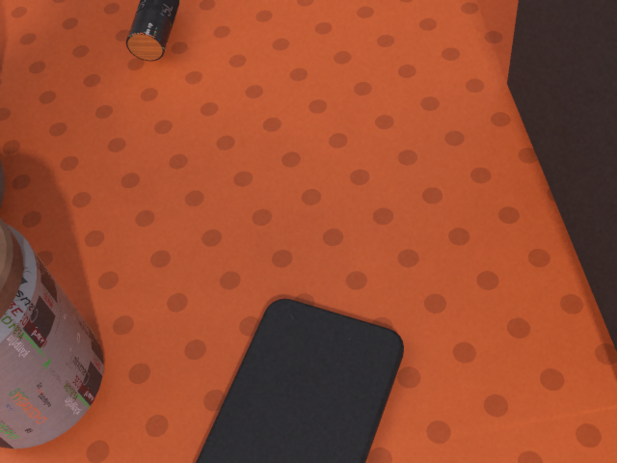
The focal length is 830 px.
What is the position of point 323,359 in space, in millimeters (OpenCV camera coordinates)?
(8, 65, 421)

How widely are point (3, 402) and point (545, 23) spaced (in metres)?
0.323

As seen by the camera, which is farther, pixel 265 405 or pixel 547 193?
pixel 547 193

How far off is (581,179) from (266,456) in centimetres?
20.8

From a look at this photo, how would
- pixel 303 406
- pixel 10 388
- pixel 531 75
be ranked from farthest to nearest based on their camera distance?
pixel 531 75
pixel 303 406
pixel 10 388

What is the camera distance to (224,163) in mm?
509

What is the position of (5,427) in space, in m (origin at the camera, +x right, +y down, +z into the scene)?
(-0.143, 0.093, 0.390)

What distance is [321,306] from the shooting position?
0.447 metres

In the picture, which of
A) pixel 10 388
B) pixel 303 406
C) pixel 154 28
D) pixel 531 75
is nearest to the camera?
pixel 10 388

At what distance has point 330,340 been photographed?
426 mm

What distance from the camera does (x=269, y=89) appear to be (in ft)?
1.768

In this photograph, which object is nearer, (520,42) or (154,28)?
(520,42)

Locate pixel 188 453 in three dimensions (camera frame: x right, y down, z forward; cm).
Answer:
(-6.0, 11.0, 41.0)

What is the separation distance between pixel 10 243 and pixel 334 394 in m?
0.170

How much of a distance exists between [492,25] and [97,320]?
0.316 metres

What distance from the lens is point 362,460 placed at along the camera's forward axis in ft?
1.284

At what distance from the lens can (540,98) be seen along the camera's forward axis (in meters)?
0.459

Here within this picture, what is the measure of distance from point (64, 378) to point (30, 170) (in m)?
0.180

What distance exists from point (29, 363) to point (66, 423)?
62mm

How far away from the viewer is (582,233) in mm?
432

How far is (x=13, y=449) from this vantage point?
42.1cm

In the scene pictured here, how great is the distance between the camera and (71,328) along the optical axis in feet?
1.290

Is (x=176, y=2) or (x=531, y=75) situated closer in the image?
(x=531, y=75)
